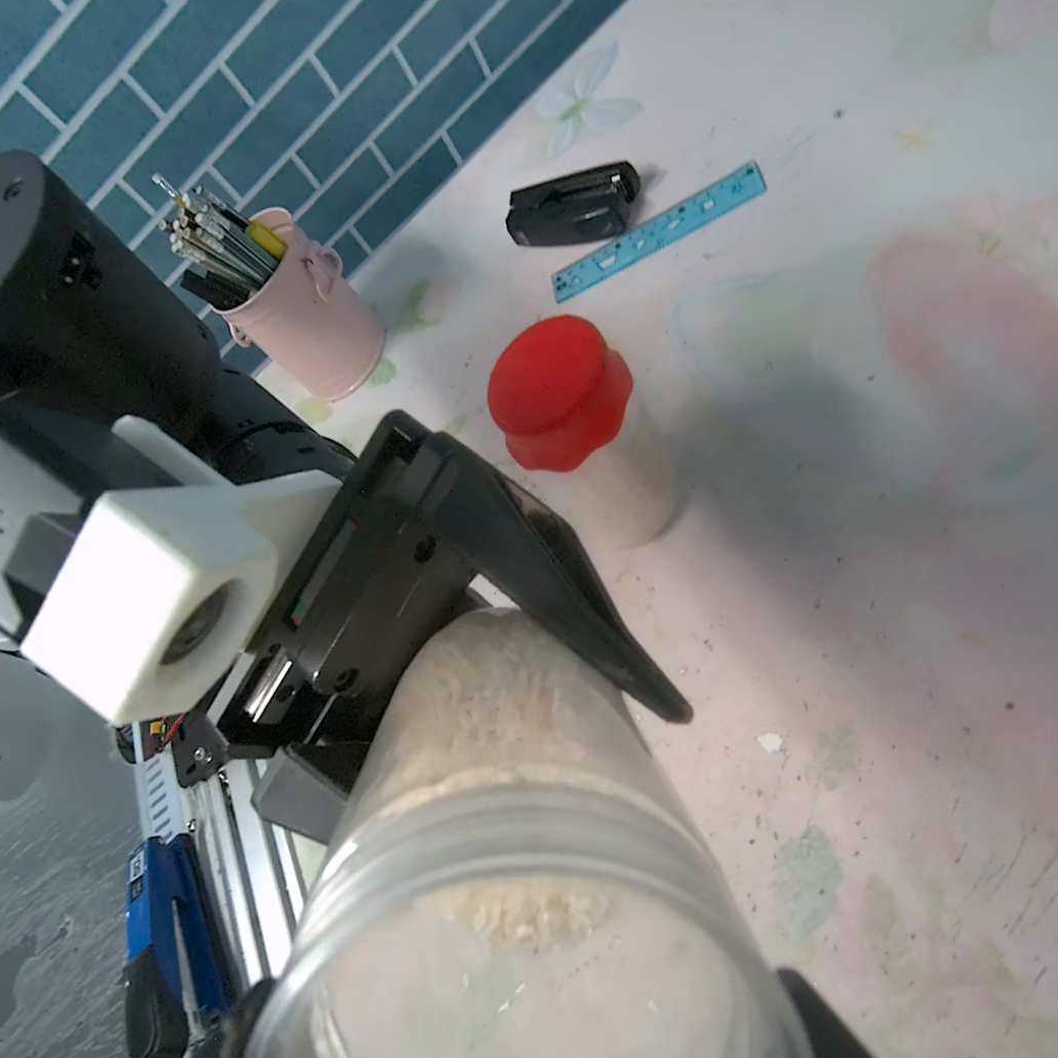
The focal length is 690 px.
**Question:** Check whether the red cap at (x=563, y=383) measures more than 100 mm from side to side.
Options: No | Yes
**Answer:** No

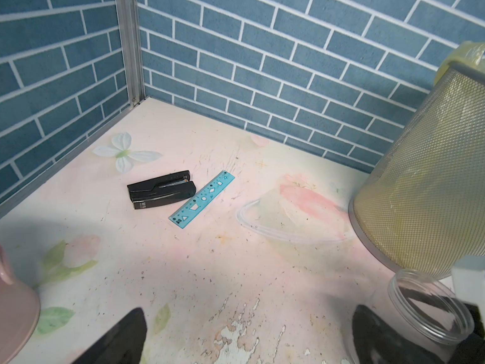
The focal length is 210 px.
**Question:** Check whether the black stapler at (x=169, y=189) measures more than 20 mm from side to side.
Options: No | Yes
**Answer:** Yes

